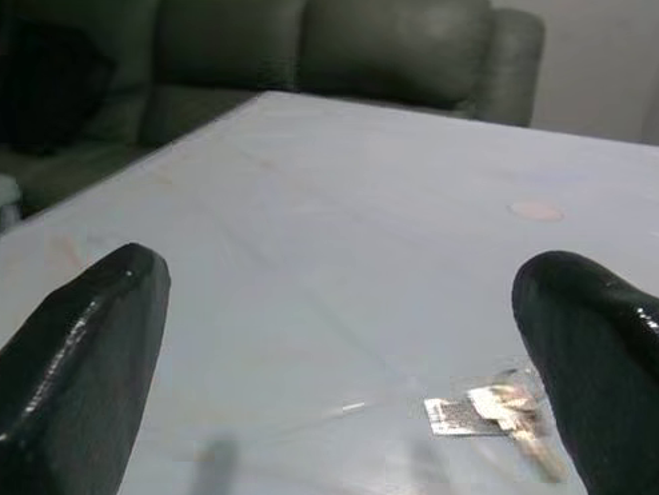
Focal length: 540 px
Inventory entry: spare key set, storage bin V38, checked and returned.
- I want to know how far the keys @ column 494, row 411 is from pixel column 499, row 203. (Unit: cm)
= 29.9
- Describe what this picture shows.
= Two dark gripper fingers reach over a pale tabletop with a small bunch of keys on it, and a dark padded sofa stands behind.
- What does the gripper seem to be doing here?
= It seems to be getting ready to pick up the keys from the table.
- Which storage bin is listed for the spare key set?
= Bin V38
